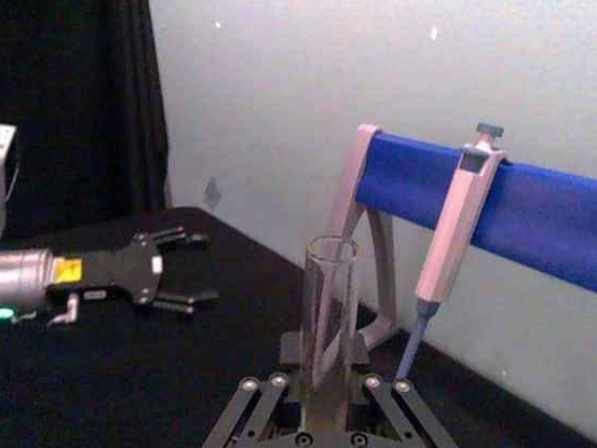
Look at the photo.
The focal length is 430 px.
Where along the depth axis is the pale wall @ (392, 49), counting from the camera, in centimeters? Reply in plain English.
The pale wall @ (392, 49) has a depth from the camera of 48.6 cm.
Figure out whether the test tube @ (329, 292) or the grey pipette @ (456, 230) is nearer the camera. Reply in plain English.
The nearer to the camera, of the grey pipette @ (456, 230) and the test tube @ (329, 292), is the test tube.
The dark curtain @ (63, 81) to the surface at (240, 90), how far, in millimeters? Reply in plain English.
The straight-line distance between the dark curtain @ (63, 81) and the surface at (240, 90) is 428 mm.
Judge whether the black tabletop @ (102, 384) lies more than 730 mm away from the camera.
No
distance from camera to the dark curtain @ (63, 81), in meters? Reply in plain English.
The camera is separated from the dark curtain @ (63, 81) by 0.886 m.
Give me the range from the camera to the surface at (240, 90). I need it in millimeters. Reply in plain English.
The surface at (240, 90) appears at a camera distance of 736 mm.
